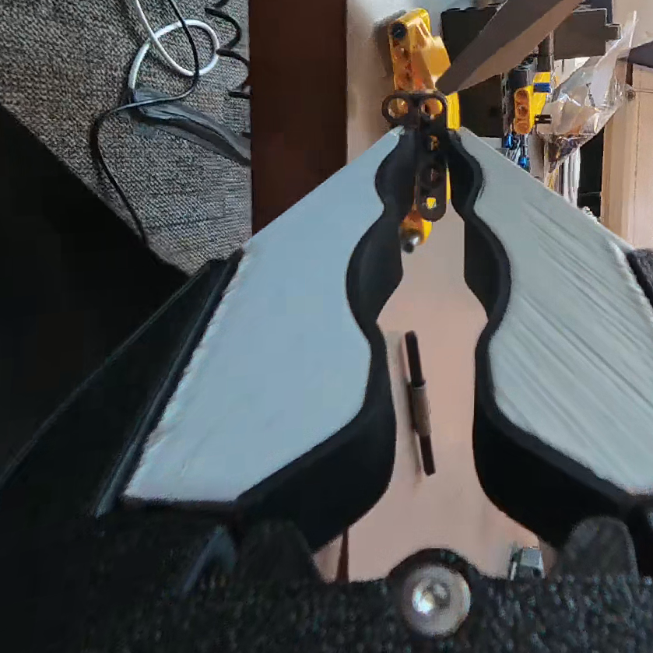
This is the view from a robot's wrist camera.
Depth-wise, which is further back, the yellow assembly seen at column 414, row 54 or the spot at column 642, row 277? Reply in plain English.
As for the yellow assembly seen at column 414, row 54 and the spot at column 642, row 277, the farther away is the yellow assembly seen at column 414, row 54.
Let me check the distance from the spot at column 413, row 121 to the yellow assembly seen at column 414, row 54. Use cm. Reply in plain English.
In the real scene, the spot at column 413, row 121 and the yellow assembly seen at column 414, row 54 are separated by 6.9 cm, point to point.
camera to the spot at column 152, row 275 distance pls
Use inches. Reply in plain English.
From where the picture was taken, the spot at column 152, row 275 is about 8.7 in away.
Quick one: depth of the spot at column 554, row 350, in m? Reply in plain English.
Measured from the camera, the spot at column 554, row 350 is 0.078 m away.
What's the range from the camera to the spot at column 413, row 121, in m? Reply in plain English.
In camera coordinates, the spot at column 413, row 121 has a depth of 0.137 m.
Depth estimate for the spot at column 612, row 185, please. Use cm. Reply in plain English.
The camera is separated from the spot at column 612, row 185 by 63.6 cm.
